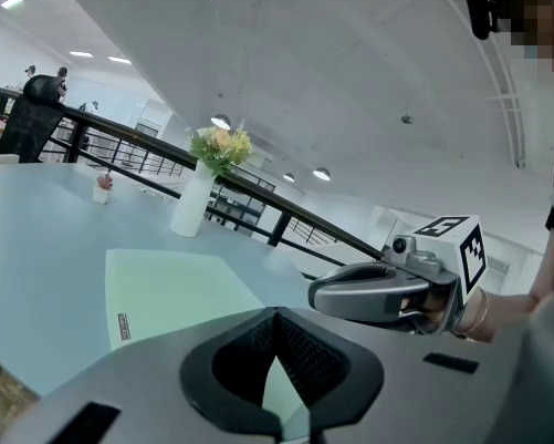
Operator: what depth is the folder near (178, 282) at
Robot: ~0.9 ft
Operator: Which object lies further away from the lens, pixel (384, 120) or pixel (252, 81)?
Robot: Pixel (252, 81)
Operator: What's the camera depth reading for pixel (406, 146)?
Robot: ~8.5 ft
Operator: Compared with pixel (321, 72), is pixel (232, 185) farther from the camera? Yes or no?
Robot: No
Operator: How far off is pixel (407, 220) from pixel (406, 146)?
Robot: ~8.2 ft
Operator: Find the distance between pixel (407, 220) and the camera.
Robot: ~13.7 ft
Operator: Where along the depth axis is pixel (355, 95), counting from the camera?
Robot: ~7.8 ft
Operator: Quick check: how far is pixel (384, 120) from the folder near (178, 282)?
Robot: ~11.8 ft
